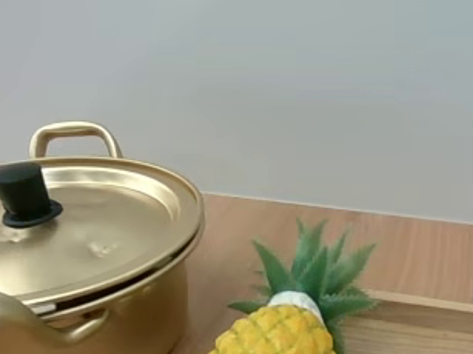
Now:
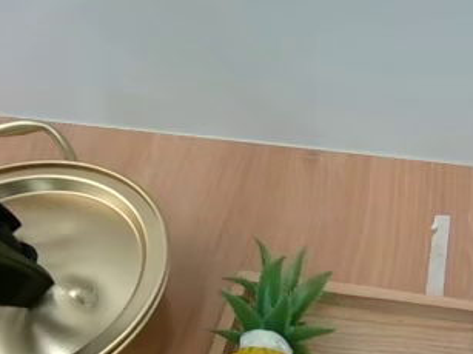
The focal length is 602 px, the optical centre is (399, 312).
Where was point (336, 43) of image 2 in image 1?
[388, 94]
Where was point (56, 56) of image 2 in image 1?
[123, 111]
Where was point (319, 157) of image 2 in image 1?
[361, 217]
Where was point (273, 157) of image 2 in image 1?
[314, 215]
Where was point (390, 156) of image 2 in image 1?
[432, 219]
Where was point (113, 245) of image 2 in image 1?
[144, 216]
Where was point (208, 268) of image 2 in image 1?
[236, 290]
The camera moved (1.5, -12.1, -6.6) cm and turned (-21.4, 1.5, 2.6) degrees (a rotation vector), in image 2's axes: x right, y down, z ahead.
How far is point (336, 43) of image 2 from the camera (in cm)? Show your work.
Same point in image 1: (388, 94)
Lens distortion: small
With the camera's turn undone = (388, 94) rotated by (21.4, -1.5, -2.6) degrees = (349, -216)
Shift in y = -216 - 43 = -259 px
Pixels from centre = -216 - 312 = -528 px
Depth = (focal length * move down - pixels from centre * move ahead) / shift = (602 * (-12.1) - (-528) * (-6.6)) / (-259) = (-7284.2 - 3484.8) / (-259) = -10769 / (-259) = 41.6 cm
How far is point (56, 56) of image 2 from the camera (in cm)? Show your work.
Same point in image 1: (123, 111)
Lens distortion: too large to triangulate
Estimated depth ≈ 45.0 cm
